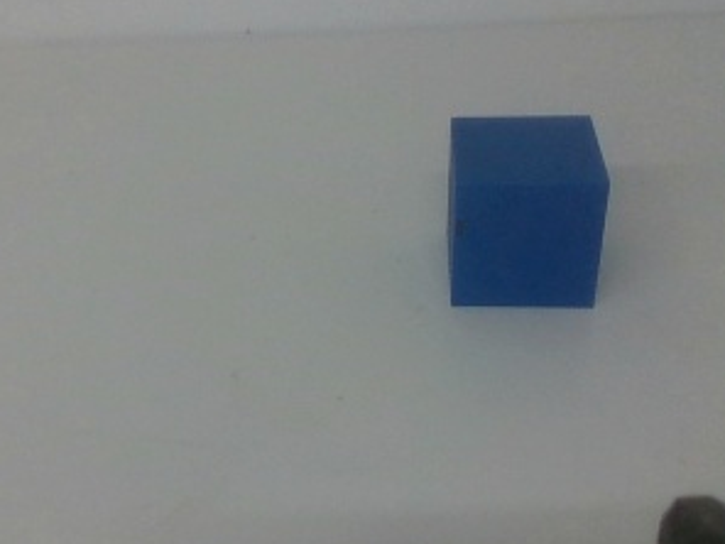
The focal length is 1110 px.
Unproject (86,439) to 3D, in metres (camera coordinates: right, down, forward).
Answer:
(-0.083, 0.050, 0.327)

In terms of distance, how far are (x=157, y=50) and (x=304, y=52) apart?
0.263 feet

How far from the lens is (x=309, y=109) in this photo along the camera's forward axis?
52.4 cm

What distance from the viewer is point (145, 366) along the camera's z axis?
1.172 ft

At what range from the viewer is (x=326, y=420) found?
335mm

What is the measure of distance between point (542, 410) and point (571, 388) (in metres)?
0.01

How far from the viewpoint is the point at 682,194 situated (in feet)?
1.48

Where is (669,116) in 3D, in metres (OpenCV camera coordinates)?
(0.137, -0.070, 0.512)

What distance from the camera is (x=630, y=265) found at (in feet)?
1.34

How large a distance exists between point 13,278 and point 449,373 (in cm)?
16.7

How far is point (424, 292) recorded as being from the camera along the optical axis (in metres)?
0.39

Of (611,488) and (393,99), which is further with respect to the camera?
(393,99)

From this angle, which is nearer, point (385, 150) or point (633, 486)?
point (633, 486)

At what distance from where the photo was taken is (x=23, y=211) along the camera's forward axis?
0.44 m

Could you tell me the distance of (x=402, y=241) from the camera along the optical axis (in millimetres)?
422

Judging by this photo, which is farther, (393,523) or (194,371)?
(194,371)

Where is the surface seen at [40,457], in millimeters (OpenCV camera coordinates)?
(-95, 55, 321)

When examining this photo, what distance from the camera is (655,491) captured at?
0.31 meters

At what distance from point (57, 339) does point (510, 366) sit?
151mm

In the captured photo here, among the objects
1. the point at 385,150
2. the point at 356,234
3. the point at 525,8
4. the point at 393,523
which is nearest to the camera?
the point at 393,523

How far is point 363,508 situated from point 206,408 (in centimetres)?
6.4

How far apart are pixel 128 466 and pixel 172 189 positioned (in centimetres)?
16.7

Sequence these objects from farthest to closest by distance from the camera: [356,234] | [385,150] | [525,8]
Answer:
[525,8] → [385,150] → [356,234]
